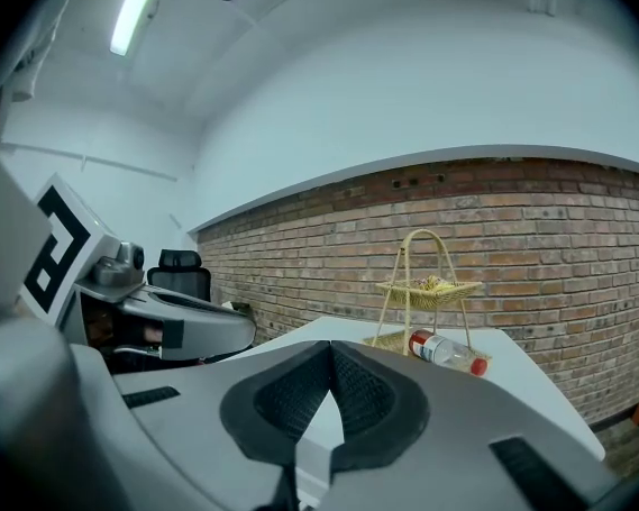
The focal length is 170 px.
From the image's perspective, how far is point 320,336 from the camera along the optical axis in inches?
23.49

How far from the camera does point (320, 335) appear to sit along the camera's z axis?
23.98 inches

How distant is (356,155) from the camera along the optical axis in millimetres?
667

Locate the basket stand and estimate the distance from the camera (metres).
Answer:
[425,297], 0.263 metres

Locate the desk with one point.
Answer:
(520,371)

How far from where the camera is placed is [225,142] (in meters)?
1.461

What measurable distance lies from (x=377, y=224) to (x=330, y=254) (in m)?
0.280

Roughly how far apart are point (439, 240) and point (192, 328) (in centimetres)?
45.9

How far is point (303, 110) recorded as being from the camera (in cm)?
86.3

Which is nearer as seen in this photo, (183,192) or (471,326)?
(471,326)

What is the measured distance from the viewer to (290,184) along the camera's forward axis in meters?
0.873

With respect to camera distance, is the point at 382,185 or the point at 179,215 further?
the point at 179,215

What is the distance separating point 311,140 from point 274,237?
0.629 m

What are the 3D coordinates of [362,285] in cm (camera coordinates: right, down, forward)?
(19.7, 14.1, 76.6)

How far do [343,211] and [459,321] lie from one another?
723 mm

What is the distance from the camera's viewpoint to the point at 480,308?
1.580ft

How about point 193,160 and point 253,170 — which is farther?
point 193,160

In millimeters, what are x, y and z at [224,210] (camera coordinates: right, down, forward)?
(-786, -370, 1295)

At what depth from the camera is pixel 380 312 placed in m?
0.709
